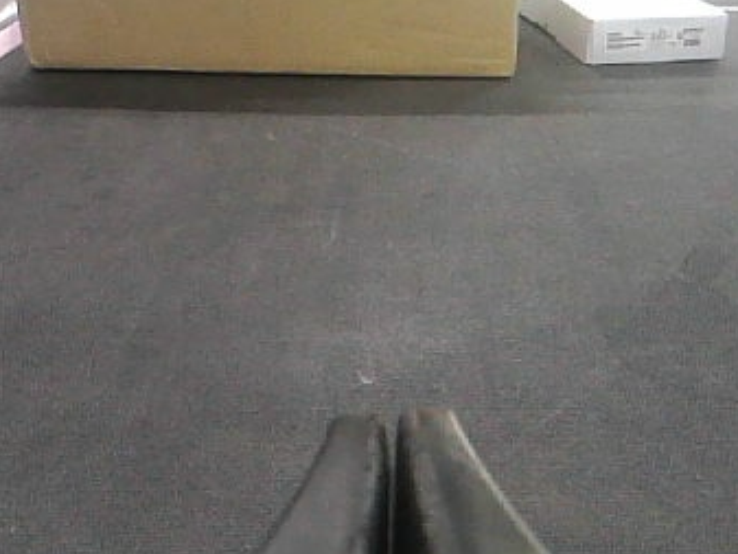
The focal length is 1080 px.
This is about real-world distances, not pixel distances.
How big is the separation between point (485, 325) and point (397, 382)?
0.07 m

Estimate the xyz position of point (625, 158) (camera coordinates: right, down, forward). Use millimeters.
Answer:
(185, -85, 770)

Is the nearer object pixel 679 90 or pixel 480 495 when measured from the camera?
pixel 480 495

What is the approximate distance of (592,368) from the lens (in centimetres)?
49.5

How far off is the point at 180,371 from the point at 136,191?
9.70 inches

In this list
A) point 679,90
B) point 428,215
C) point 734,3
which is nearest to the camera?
point 428,215

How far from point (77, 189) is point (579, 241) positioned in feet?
1.08

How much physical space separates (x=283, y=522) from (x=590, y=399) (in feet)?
1.29

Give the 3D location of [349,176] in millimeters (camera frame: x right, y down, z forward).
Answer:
(-13, -69, 738)

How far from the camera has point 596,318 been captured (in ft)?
1.77

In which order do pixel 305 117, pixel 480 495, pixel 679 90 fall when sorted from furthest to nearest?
pixel 679 90 > pixel 305 117 > pixel 480 495

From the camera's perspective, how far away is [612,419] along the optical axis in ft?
1.50

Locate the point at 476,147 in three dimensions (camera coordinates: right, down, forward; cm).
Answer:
(8.0, -9.6, 79.3)

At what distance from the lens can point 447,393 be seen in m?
0.48

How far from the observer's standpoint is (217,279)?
0.59m

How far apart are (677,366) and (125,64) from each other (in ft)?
2.15

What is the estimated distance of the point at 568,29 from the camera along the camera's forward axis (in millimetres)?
1066

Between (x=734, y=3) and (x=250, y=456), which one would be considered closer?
(x=250, y=456)

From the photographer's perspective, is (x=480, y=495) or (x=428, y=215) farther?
(x=428, y=215)

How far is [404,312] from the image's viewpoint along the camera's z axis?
0.55m

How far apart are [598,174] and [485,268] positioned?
0.18 meters

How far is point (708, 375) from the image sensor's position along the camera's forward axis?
488 millimetres

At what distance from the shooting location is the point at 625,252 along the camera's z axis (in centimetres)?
61.4
